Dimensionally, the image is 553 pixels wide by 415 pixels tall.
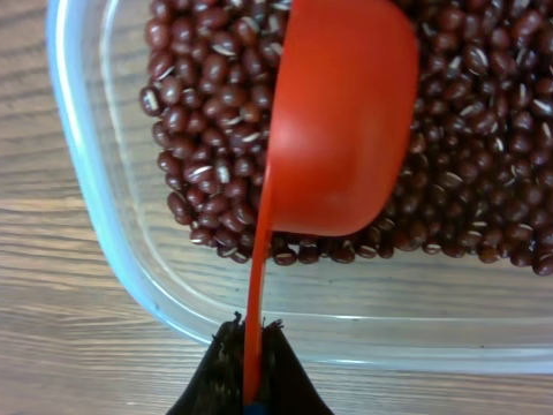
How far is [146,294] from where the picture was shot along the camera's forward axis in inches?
3.94

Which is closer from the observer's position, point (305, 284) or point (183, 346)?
point (305, 284)

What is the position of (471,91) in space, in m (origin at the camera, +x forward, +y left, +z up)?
(0.113, -0.058, 0.035)

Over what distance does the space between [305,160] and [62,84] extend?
0.057m

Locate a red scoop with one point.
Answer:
(343, 114)

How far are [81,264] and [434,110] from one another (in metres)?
0.182

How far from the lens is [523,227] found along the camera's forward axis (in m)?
0.115

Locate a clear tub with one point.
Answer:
(91,208)

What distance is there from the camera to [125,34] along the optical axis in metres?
0.144

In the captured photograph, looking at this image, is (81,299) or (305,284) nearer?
(305,284)

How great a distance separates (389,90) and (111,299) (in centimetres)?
18.0

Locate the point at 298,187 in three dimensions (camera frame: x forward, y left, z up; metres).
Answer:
(0.092, -0.005, 0.005)

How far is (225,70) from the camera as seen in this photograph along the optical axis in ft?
0.326

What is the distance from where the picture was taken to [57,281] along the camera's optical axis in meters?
0.202

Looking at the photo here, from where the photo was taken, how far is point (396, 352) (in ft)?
0.628

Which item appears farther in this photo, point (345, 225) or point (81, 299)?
point (81, 299)

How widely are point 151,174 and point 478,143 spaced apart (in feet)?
0.426

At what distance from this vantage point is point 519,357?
184 mm

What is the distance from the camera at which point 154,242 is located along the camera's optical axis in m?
0.183
